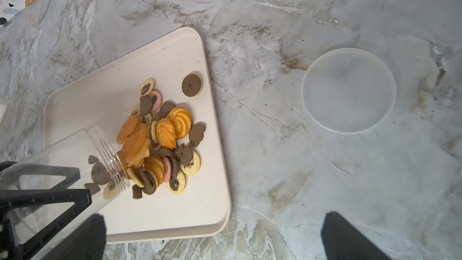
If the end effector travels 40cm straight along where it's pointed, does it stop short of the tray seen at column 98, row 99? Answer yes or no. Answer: No.
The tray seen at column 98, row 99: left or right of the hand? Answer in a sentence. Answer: It's left for the tray seen at column 98, row 99.
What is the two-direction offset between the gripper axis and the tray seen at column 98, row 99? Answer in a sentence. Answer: It's 21.6cm to the left and 9.9cm down.
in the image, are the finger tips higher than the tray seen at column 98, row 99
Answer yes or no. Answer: No.
